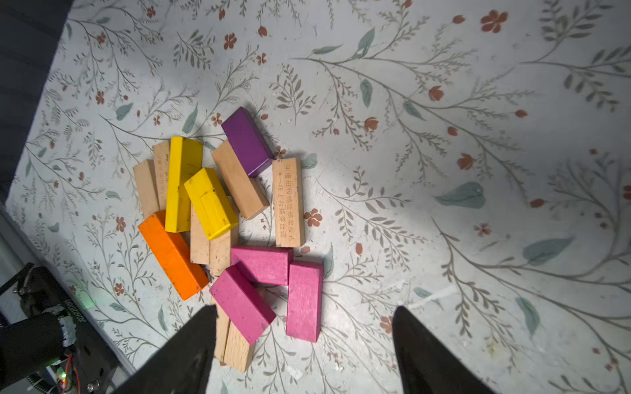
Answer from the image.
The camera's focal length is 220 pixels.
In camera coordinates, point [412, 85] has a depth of 183 millimeters.
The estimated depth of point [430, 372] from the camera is 68 millimeters.
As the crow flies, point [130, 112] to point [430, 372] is 370 millimeters.
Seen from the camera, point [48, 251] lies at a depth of 331 millimeters.
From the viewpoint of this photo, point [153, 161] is 252 millimeters away.
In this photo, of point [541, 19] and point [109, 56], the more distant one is point [109, 56].
